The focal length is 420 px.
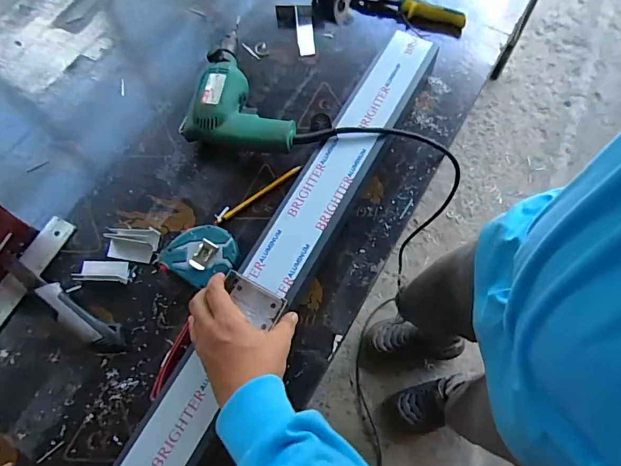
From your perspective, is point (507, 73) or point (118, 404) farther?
point (507, 73)

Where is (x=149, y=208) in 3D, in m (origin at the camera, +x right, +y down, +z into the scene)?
(-0.223, -0.033, 0.587)

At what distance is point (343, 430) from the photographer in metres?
1.163

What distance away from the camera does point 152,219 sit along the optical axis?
581 mm

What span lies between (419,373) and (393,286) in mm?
257

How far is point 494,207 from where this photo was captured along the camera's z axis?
1.390 meters

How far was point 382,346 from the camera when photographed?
3.943ft

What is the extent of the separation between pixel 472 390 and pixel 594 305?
1.540 ft

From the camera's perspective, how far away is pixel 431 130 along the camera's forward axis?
24.11 inches

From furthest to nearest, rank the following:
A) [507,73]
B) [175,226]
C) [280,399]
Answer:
[507,73]
[175,226]
[280,399]

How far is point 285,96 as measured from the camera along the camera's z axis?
0.647m

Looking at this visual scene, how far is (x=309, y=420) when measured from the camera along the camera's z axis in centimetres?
34.8

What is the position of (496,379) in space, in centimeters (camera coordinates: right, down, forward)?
(21.2, 16.8, 48.3)

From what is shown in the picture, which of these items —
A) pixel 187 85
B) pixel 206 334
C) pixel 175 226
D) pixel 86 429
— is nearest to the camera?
pixel 206 334

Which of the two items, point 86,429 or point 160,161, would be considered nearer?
point 86,429

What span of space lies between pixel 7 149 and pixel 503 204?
1326 mm

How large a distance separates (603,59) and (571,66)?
0.413 feet

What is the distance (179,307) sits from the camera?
20.92 inches

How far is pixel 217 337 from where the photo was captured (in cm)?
41.2

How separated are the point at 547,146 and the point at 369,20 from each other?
1.050m

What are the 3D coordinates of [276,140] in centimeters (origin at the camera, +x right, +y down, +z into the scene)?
(-4.6, -12.2, 56.1)

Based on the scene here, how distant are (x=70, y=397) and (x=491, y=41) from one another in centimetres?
77.8

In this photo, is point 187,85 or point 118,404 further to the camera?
point 187,85
